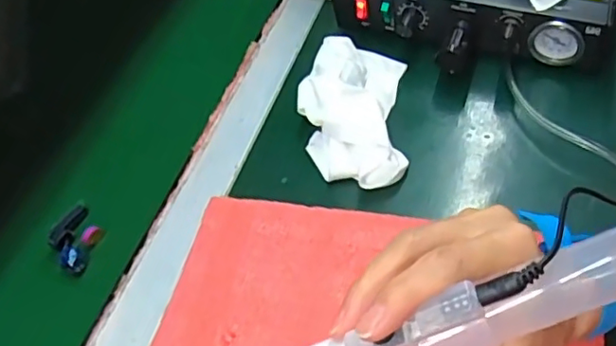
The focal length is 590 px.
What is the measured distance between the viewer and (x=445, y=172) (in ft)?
1.40

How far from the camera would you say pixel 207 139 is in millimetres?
490

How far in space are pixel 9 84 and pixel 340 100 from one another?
0.942ft

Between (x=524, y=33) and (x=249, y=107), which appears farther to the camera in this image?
(x=249, y=107)

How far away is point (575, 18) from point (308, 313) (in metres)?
0.29

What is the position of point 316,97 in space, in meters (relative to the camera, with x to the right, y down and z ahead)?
(0.008, -0.057, 0.443)

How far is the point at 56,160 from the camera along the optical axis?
2.708ft

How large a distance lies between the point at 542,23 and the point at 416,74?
11.6cm

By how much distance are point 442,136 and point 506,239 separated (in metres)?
0.22

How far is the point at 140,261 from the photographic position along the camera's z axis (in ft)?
1.44

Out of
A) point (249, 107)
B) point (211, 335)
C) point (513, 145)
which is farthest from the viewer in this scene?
point (249, 107)

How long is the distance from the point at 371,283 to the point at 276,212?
0.19 metres

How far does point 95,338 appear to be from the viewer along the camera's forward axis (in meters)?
0.41

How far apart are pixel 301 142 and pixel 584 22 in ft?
0.78

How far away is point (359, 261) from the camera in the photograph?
393 mm

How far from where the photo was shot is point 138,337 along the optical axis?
0.41 meters

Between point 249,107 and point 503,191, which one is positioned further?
point 249,107

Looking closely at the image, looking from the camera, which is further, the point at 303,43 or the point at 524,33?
the point at 303,43

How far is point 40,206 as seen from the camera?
83.2cm

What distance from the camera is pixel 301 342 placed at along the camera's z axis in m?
0.37

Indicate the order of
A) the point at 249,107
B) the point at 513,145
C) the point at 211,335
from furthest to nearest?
the point at 249,107 → the point at 513,145 → the point at 211,335

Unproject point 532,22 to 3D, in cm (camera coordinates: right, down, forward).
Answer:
(17.6, -11.8, 42.8)

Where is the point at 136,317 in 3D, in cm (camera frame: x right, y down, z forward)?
(-10.1, 8.8, 41.4)
